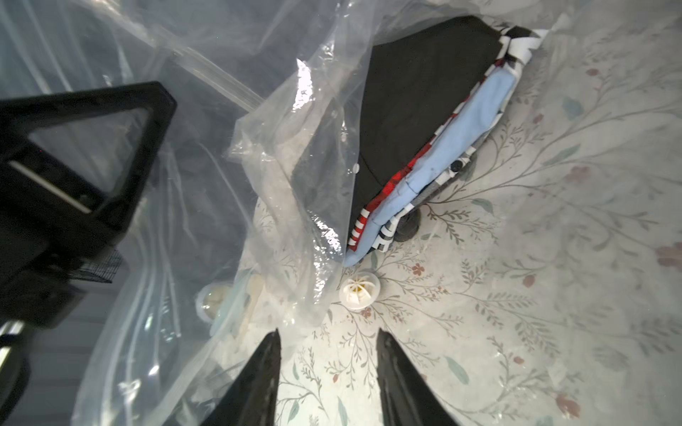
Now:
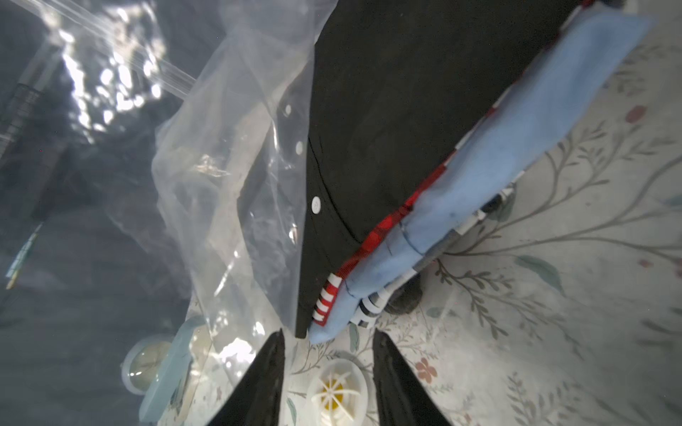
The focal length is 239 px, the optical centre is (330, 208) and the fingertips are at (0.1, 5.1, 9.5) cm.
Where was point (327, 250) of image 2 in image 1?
[363, 192]
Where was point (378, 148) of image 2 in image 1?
[393, 135]
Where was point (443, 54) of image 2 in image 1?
[430, 85]
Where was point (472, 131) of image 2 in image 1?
[444, 126]
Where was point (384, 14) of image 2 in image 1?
[400, 59]
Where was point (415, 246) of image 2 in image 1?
[412, 188]
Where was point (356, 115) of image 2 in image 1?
[382, 116]
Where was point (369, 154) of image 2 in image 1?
[389, 138]
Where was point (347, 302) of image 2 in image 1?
[372, 229]
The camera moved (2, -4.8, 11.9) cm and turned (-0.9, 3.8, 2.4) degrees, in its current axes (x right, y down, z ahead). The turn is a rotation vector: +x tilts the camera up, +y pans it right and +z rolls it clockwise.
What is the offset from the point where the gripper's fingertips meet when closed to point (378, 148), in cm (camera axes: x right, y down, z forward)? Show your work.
Match in image 1: (393, 135)
Lens distortion: small, but non-square pixels can throw off triangulation
Estimated depth: about 14.9 cm
Right of the camera: about 3.0 cm
Down from the camera: about -3.5 cm
From the fingertips = (right, down, depth) - fingertips = (3.0, -3.5, 14.9) - (0.1, 5.1, 9.5) = (2.9, -8.6, 5.4) cm
Between the fingers? no
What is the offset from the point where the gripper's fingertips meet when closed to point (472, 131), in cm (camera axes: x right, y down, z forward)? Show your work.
Match in image 1: (444, 126)
Lens distortion: small
With the camera's turn undone = (444, 126) rotated by (0.9, -3.8, -2.4) degrees = (422, 120)
Parallax in x = 422 - 472 = -50 px
Pixels from centre = 422 - 330 = 92 px
Depth = (focal length * move right - pixels from centre * move ahead) / parallax = (239 * 2 - 92 * 11.9) / (-50) = (478 - 1094.8) / (-50) = -616.8 / (-50) = 12.3 cm
Right of the camera: about 7.4 cm
Down from the camera: about -3.7 cm
From the fingertips = (right, down, depth) - fingertips = (7.4, -3.7, 12.3) - (0.1, 5.1, 9.5) = (7.3, -8.8, 2.8) cm
Between the fingers? no
